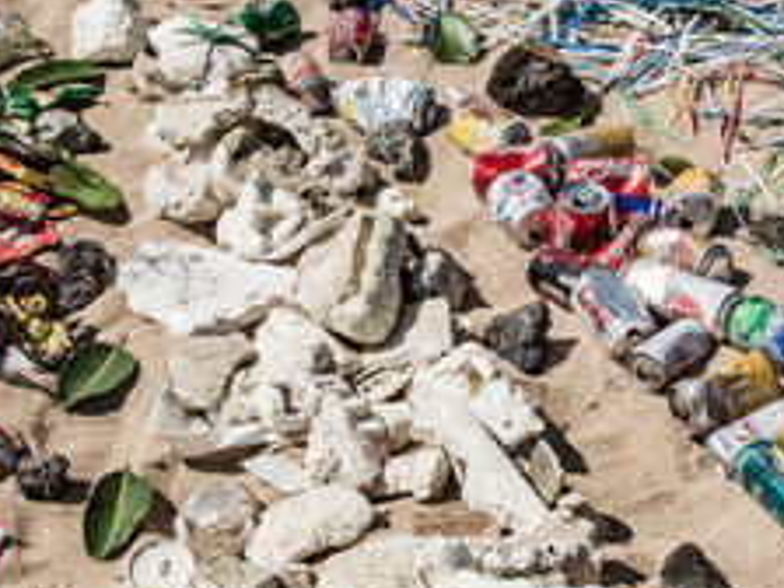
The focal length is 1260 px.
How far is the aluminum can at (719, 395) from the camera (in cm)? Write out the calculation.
Endpoints: (676, 417), (773, 367)
True span ≈ 23.4 cm
Span in the image = √((773 − 676)² + (417 − 367)²) = 109 px
Distance = focal length × true span ÷ span in the image = 1260 × 23.4 ÷ 109 = 270.5 cm
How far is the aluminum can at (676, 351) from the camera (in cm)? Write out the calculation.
Endpoints: (634, 377), (710, 329)
True span ≈ 19.9 cm
Span in the image = √((710 − 634)² + (377 − 329)²) = 90 px
Distance = focal length × true span ÷ span in the image = 1260 × 19.9 ÷ 90 = 278.6 cm
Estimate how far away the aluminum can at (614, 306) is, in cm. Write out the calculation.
Endpoints: (579, 273), (640, 343)
True span ≈ 21.2 cm
Span in the image = √((640 − 579)² + (343 − 273)²) = 93 px
Distance = focal length × true span ÷ span in the image = 1260 × 21.2 ÷ 93 = 287.2 cm
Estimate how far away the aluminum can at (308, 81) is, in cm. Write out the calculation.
Endpoints: (286, 53), (328, 113)
True span ≈ 21.7 cm
Span in the image = √((328 − 286)² + (113 − 53)²) = 73 px
Distance = focal length × true span ÷ span in the image = 1260 × 21.7 ÷ 73 = 374.5 cm
